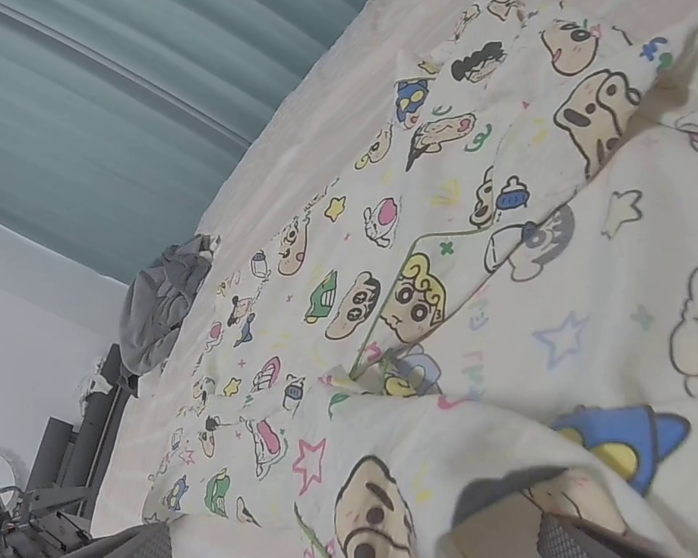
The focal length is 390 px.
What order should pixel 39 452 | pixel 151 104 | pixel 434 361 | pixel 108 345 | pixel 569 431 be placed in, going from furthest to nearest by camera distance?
pixel 108 345 > pixel 39 452 > pixel 151 104 > pixel 434 361 > pixel 569 431

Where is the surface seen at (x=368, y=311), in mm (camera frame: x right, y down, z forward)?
(13, 21, 256)

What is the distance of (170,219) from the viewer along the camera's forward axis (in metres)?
2.182

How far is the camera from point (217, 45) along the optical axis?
145.5 cm

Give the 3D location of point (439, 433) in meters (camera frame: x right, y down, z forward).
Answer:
(0.028, 0.046, 0.112)

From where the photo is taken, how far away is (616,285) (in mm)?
120

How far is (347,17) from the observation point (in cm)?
136.5

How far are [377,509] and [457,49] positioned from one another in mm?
324

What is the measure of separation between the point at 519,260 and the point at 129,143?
6.931ft

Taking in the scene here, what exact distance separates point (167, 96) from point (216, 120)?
246 millimetres

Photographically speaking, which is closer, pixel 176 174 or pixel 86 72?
pixel 86 72

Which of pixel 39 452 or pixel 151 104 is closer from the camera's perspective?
pixel 151 104

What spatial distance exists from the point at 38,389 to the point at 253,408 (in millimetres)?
2823

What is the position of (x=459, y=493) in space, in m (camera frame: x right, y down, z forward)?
(0.031, 0.058, 0.096)

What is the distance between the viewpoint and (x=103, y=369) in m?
2.403

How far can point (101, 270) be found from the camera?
102.20 inches

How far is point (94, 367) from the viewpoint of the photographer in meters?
2.436

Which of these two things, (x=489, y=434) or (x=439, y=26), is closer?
(x=489, y=434)

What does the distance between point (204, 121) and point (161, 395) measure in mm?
1389

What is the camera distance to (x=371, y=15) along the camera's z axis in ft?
2.777

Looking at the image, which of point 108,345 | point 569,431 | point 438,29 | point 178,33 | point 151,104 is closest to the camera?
point 569,431

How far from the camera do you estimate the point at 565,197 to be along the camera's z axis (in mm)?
163

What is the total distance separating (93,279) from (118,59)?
1.706 metres
